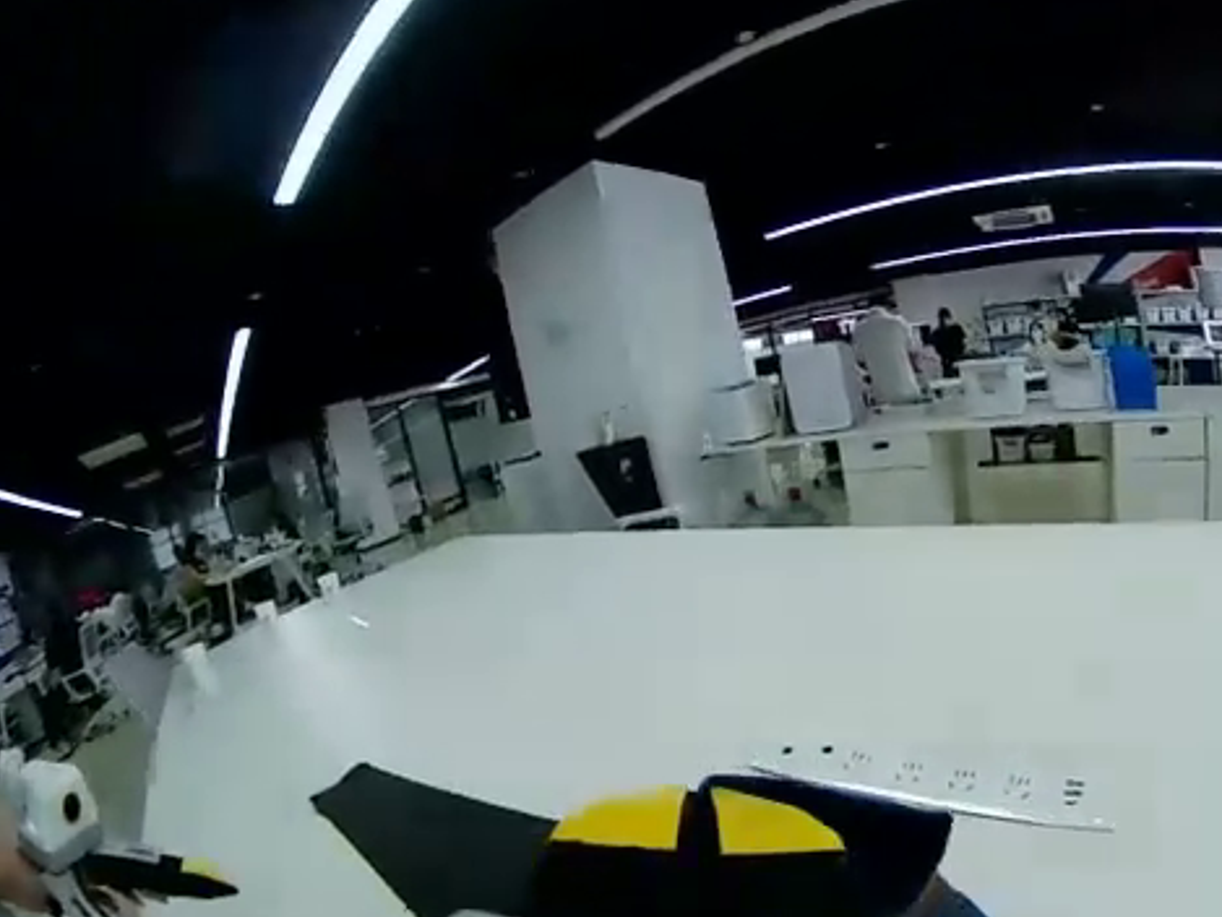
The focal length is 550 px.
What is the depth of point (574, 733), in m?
0.519
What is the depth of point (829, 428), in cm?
232.9
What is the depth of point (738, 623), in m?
0.702
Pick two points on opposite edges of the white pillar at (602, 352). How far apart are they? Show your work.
Real size ~ 133.3 cm
Opposite edges: (522, 370), (737, 324)
Apparent size = sqrt((737 - 522)**2 + (370 - 324)**2) = 220 px
